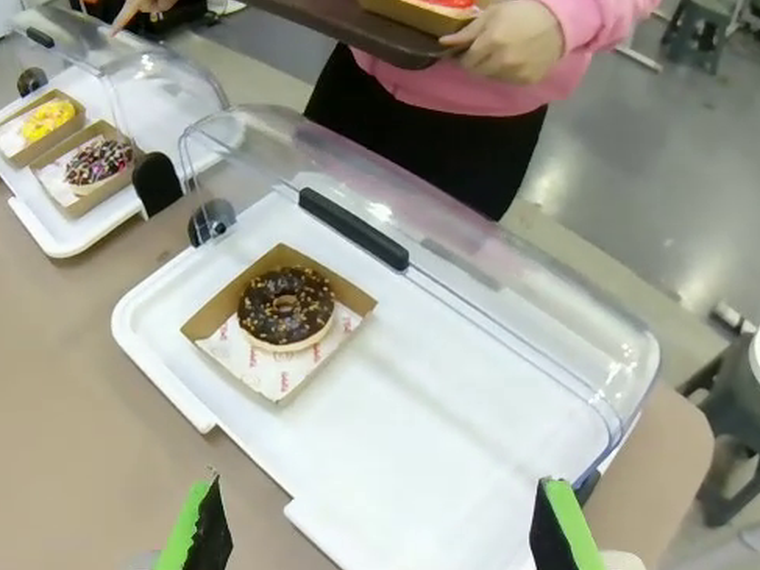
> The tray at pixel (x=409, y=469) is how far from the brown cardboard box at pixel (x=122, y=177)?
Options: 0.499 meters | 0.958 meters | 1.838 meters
0.499 meters
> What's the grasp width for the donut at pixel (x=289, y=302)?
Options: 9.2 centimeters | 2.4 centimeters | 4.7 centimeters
9.2 centimeters
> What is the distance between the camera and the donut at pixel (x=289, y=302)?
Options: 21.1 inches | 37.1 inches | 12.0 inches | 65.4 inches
21.1 inches
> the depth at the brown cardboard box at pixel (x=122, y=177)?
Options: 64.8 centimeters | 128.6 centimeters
64.8 centimeters
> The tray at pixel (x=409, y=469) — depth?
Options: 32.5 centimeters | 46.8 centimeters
46.8 centimeters
